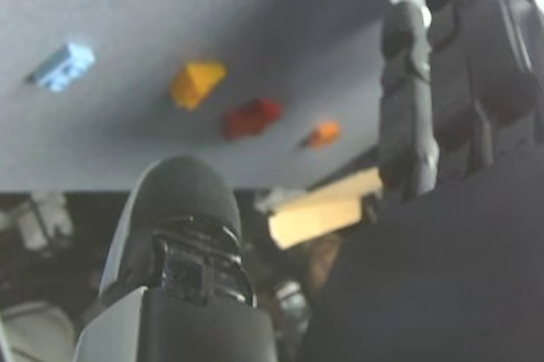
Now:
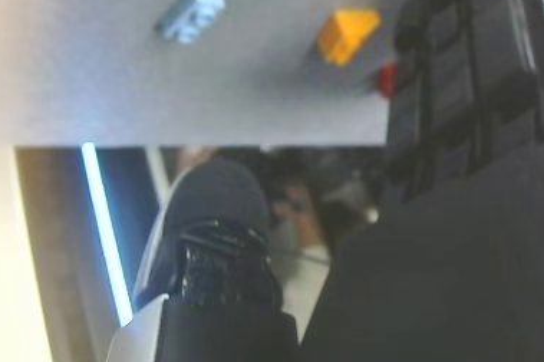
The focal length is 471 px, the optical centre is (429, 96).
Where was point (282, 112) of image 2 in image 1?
[131, 156]
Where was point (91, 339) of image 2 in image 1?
out of view
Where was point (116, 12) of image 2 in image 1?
out of view
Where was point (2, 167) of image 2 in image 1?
out of view
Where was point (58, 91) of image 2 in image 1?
out of view
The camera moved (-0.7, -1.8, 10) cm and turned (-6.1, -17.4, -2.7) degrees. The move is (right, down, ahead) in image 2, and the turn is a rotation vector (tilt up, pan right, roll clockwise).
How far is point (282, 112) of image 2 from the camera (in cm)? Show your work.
Match in image 1: (131, 156)
Lens distortion: small
Without the rotation = (131, 156) rotated by (6.1, 17.4, 2.7) degrees = (304, 92)
Shift in x = 304 − 282 = 22 px
Pixels from centre = 304 − 429 = -125 px
Depth = (focal length × move right − pixels from centre × move ahead) / shift = (471 × (-0.7) − (-125) × 10) / 22 = (-329.7 − (-1250)) / 22 = 920.3 / 22 = 41.8 cm
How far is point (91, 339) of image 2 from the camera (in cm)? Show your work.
Match in image 1: out of view, so can't triangulate
Depth by eye ≈ 45.4 cm
